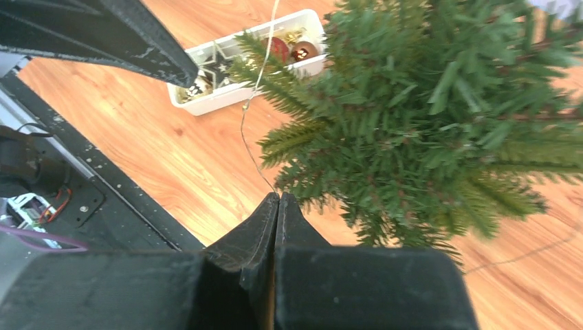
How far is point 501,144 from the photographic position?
0.121 m

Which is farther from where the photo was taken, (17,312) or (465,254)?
(465,254)

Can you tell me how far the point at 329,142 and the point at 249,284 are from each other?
13.2cm

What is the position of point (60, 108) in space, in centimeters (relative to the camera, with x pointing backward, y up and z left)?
(-55.1, 10.3, 43.1)

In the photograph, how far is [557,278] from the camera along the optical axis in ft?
1.429

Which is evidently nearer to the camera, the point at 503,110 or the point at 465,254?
the point at 503,110

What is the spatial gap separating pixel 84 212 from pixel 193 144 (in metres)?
0.216

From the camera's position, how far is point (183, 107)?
0.486 m

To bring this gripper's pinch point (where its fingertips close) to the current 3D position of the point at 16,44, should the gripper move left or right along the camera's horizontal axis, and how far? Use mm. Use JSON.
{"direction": "left", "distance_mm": 87}

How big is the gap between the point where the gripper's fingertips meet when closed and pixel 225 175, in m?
0.367

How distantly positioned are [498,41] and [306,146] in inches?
4.39

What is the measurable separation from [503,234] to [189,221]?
500 millimetres

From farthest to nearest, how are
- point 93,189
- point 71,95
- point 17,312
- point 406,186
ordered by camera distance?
1. point 71,95
2. point 93,189
3. point 406,186
4. point 17,312

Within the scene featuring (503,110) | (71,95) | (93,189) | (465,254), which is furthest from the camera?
(71,95)

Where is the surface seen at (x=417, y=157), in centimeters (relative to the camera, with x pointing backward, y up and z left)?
(-13.2, 0.3, -5.8)

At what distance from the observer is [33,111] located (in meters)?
0.559

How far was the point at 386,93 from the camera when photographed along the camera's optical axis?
12.3 cm

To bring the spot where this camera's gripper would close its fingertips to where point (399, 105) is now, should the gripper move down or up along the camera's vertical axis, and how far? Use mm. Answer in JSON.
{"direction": "up", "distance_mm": 42}

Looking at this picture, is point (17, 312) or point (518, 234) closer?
point (17, 312)

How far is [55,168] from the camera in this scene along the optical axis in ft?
1.586

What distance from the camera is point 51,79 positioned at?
568mm

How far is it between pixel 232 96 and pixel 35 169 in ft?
1.029

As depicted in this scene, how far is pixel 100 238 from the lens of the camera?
48.7 cm

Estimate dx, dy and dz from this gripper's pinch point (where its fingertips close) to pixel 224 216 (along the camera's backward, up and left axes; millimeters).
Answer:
(-337, -70, 100)

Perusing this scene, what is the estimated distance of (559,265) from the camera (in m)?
0.439

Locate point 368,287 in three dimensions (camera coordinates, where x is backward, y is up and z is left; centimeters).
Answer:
(-3.1, -1.3, -0.9)

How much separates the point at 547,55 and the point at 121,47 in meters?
0.146
